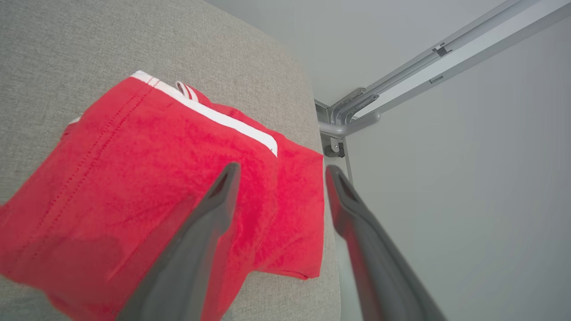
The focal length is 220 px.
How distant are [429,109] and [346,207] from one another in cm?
77.2

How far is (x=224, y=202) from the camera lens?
0.08 meters

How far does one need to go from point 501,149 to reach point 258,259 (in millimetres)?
674

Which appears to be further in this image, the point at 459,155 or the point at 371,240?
the point at 459,155

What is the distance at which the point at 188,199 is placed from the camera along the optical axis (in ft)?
0.47

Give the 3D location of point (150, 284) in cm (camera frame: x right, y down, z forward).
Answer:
(-3.5, 3.3, 5.5)

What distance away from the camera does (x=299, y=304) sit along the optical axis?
0.777 ft

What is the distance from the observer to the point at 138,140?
5.36 inches

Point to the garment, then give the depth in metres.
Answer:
(147,178), 0.133 metres

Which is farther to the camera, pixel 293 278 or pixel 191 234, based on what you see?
pixel 293 278

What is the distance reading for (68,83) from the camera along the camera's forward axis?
0.544 ft

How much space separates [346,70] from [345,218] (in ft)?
2.59

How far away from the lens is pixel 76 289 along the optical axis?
9.8 cm

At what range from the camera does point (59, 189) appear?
104mm

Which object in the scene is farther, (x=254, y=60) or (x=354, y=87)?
(x=354, y=87)

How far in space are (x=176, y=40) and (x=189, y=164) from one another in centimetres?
17.7

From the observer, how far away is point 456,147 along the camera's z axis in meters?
0.61

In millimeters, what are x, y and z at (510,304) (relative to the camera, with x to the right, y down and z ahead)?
(484, 317, 435)
